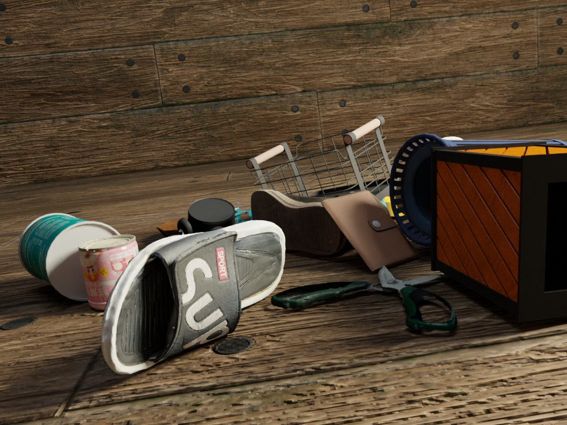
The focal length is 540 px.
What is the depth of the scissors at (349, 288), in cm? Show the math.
Opposite edges: (271, 296), (456, 327)
True size across the line of sight ≈ 19.5 cm
Apparent size = √((456 - 271)² + (327 - 296)²) = 188 px
Depth = focal length × true size / apparent size = 540 × 19.5 / 188 = 56.0 cm
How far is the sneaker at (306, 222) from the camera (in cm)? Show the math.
Opposite edges: (252, 218), (343, 233)
True size across the line of sight ≈ 14.2 cm
Apparent size = √((343 - 252)² + (233 - 218)²) = 92 px
Depth = focal length × true size / apparent size = 540 × 14.2 / 92 = 83.3 cm
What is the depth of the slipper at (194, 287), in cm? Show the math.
Opposite edges: (101, 329), (286, 250)
True size across the line of sight ≈ 19.3 cm
Apparent size = √((286 - 101)² + (329 - 250)²) = 201 px
Depth = focal length × true size / apparent size = 540 × 19.3 / 201 = 51.9 cm
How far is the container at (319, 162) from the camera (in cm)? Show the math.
Opposite edges: (256, 185), (386, 149)
True size across the line of sight ≈ 24.1 cm
Apparent size = √((386 - 256)² + (185 - 149)²) = 135 px
Depth = focal length × true size / apparent size = 540 × 24.1 / 135 = 96.4 cm
